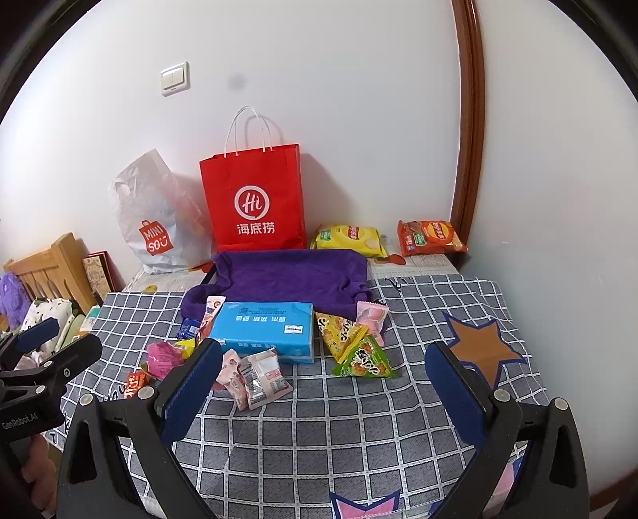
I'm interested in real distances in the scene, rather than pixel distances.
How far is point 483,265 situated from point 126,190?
3.085 feet

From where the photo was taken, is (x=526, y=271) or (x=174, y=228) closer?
(x=526, y=271)

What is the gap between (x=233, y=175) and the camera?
19.43 inches

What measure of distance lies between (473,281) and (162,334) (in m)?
0.686

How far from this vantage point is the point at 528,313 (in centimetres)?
40.1

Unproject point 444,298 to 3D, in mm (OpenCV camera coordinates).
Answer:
(249, 56, 464)

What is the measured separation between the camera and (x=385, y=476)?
0.206 meters

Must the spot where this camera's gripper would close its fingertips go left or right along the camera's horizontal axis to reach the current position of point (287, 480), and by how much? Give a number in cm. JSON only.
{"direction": "left", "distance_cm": 4.3}

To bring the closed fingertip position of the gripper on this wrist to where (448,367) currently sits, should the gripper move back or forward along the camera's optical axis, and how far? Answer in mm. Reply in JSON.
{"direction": "back", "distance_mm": 46}

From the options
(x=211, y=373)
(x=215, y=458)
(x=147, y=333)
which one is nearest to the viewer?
(x=211, y=373)

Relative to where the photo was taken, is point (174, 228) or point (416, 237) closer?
point (174, 228)

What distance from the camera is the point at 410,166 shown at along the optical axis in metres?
0.606

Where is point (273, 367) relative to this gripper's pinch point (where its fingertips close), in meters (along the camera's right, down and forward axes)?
(-0.069, 0.092, 0.181)

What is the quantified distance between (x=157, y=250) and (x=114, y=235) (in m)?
0.365

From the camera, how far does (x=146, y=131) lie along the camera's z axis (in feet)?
1.571

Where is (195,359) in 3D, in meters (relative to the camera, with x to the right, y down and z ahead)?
(-0.052, 0.035, 0.085)

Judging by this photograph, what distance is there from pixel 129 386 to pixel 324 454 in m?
0.309

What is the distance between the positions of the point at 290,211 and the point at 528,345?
0.634 metres

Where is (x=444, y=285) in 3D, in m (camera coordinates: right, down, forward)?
(0.268, 0.031, 0.500)

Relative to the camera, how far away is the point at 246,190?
51.6 cm

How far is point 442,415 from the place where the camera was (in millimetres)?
260

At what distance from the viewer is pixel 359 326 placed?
37.6cm

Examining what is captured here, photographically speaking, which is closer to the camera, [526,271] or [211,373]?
[211,373]

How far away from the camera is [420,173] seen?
61.8 centimetres

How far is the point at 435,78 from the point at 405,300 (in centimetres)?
59.2

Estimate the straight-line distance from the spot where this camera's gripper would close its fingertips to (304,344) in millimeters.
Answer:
207

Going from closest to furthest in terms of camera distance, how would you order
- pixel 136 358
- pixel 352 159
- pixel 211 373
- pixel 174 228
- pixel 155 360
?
1. pixel 211 373
2. pixel 155 360
3. pixel 136 358
4. pixel 174 228
5. pixel 352 159
